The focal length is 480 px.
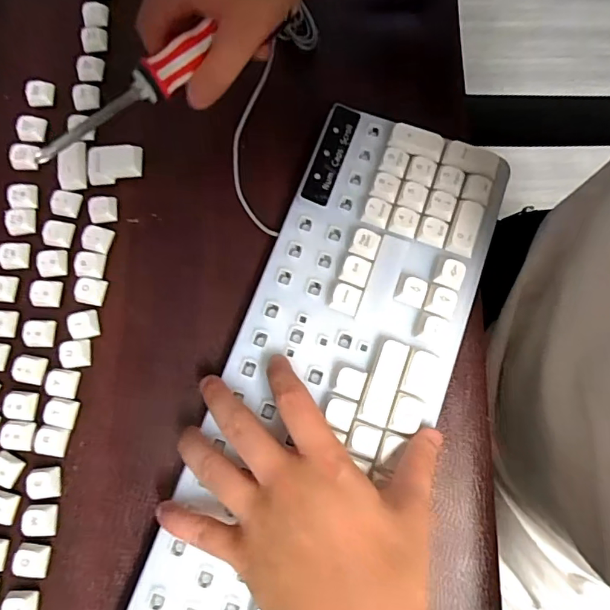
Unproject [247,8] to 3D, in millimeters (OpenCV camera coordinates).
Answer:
(-30, -157, 253)

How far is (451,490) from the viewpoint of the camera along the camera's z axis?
0.934ft

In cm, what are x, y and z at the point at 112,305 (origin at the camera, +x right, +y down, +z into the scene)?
(-12.9, 0.0, 32.1)

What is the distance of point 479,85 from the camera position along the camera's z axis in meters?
1.18

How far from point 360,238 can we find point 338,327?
0.187ft

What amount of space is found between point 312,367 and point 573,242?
0.612 ft

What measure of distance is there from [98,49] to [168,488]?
1.063 feet

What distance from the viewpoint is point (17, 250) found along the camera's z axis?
32.6cm

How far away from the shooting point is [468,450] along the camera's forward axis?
11.34 inches

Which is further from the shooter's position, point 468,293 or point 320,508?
point 468,293

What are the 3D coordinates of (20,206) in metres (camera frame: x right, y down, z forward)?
(-0.199, -0.069, 0.334)

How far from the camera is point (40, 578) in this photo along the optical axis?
0.28 meters

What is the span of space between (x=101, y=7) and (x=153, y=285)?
0.747ft

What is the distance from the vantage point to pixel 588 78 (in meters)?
1.18

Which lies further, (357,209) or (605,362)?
(357,209)

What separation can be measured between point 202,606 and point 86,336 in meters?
0.18

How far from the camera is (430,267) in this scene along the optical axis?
0.995ft

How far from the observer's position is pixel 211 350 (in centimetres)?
31.4

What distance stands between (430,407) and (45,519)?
0.790 ft

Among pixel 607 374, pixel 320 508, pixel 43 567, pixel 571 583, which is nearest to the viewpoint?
pixel 320 508

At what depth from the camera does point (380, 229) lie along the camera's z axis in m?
0.30

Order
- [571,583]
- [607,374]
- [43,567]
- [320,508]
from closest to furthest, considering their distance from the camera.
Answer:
[320,508] → [607,374] → [43,567] → [571,583]
